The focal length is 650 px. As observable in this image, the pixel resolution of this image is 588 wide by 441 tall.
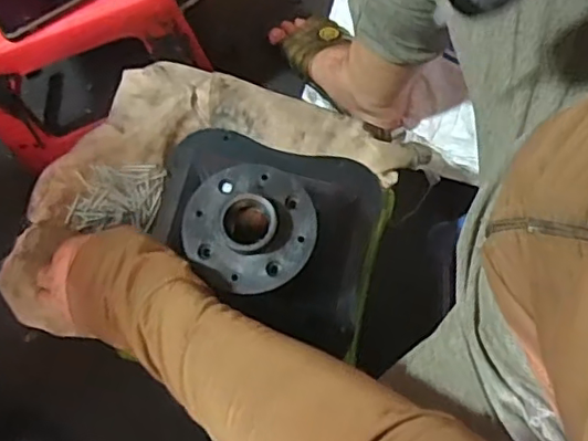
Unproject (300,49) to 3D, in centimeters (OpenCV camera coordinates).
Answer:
(0.8, -22.2, 83.9)

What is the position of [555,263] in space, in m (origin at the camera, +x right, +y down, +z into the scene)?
(0.131, 0.022, 0.317)

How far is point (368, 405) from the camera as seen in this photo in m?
0.339

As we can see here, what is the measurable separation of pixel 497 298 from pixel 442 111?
0.501 meters

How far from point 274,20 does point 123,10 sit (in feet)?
0.965

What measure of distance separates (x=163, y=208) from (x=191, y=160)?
0.048 m

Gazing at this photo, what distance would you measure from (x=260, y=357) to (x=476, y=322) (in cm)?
13.6

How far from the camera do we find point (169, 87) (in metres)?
0.585

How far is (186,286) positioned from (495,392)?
0.670ft

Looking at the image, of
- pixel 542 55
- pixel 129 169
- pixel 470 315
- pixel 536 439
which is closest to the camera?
pixel 536 439

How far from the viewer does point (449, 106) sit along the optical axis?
0.841m

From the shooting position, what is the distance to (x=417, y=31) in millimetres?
612

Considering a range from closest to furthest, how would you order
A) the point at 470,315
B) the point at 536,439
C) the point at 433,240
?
the point at 536,439 < the point at 470,315 < the point at 433,240

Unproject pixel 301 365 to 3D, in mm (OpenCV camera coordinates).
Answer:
(4, 80, 363)

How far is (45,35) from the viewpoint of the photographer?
2.080ft

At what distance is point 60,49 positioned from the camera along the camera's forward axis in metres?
0.649

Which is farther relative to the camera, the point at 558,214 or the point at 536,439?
the point at 536,439

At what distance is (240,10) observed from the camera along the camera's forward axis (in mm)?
886

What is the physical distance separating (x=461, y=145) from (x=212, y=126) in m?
0.373

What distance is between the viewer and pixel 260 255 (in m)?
0.478

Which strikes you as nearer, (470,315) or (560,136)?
(560,136)

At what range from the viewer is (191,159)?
56.8cm

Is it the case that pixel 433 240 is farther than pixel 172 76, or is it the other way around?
pixel 433 240
